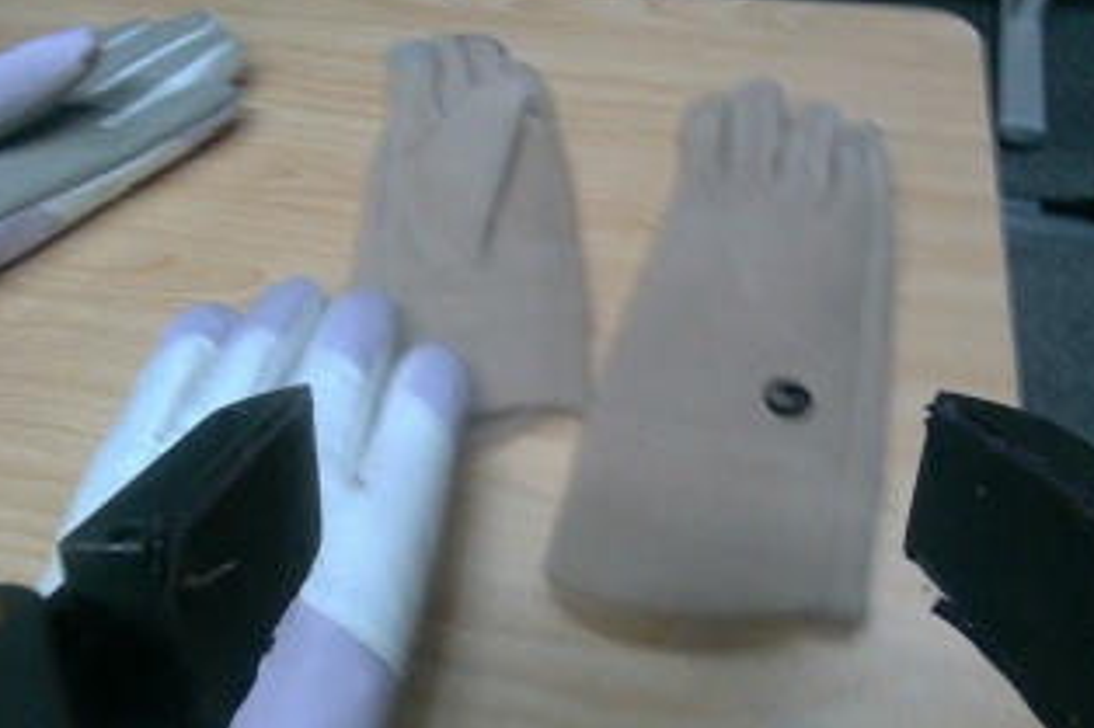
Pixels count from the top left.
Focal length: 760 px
the fabric at pixel column 722, row 492 measured width (inches)	3.5
depth to the fabric at pixel column 722, row 492 (inches)	8.6
